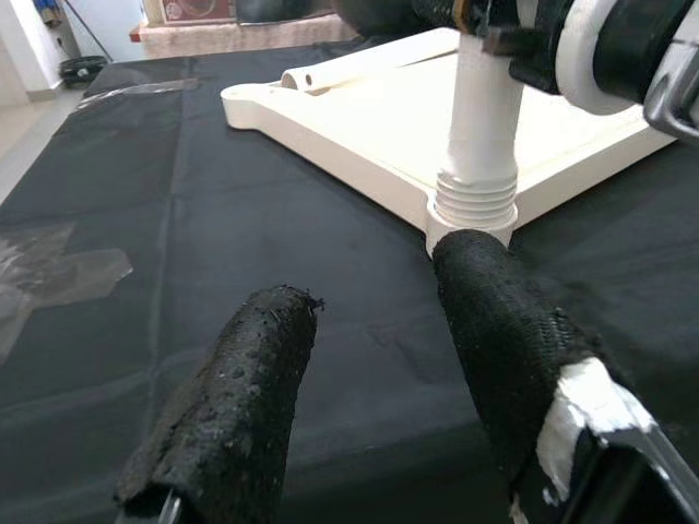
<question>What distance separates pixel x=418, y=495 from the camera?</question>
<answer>0.188 meters</answer>
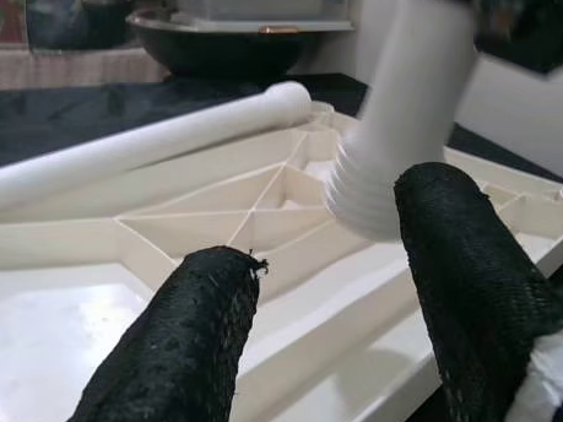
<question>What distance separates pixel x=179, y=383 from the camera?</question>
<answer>0.060 meters</answer>
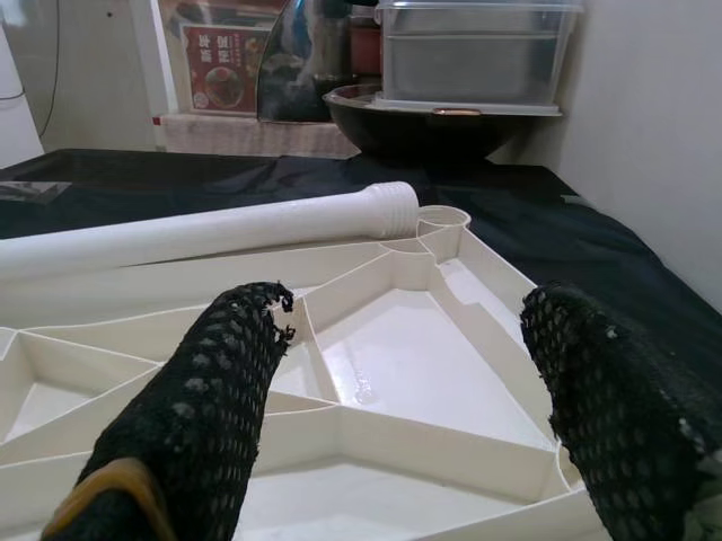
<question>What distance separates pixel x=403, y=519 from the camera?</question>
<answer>0.189 meters</answer>
